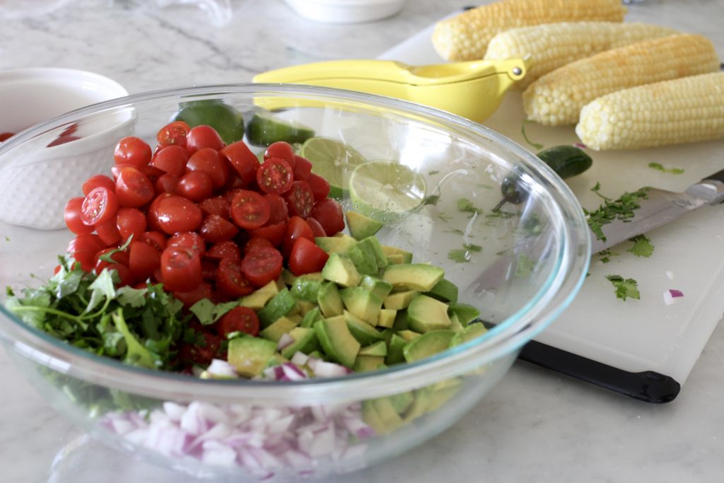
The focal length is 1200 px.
Under 1400 mm from the camera, the halved cherry tomato at 238,322? Answer in JSON.
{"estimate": true}
Would you say the corn on the cob at 615,74 is behind the cherry tomato at 177,214, depth-wise, from the camera's view? Answer in JSON.
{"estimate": true}
Work out how far the green lime at 386,189 is from the camera's viewpoint. Use millimeters. Roughly is fine. Answer in JSON.
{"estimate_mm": 741}
Which object, the yellow citrus juicer at 414,83 or point 454,167, has more distance to the camera? Answer in JSON.
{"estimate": "yellow citrus juicer at 414,83"}
how far the yellow citrus juicer at 414,83 from the corn on the cob at 615,74
Use millimeters. Roughly is fine. Answer in JSON.
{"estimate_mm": 165}
So how far away from us is the diced avocado at 413,276 in this picture? Use millimeters. Roughly is fine. Answer in JSON.
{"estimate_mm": 638}
Which one's further back, point 290,104 or point 570,275? Answer in JSON.
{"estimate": "point 290,104"}
Give me the range from the camera to point 711,86. Use millimeters. Roughly is fine. Answer in JSON.
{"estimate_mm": 905}
